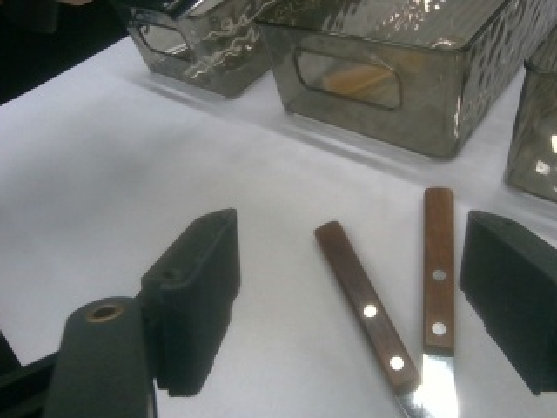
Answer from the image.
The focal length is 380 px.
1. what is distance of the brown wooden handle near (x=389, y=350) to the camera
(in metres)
I'd estimate 0.165 m.
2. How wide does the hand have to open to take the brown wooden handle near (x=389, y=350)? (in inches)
Around 0.5 in across.
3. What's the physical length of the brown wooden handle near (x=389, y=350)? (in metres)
I'd put the brown wooden handle near (x=389, y=350) at 0.095 m.
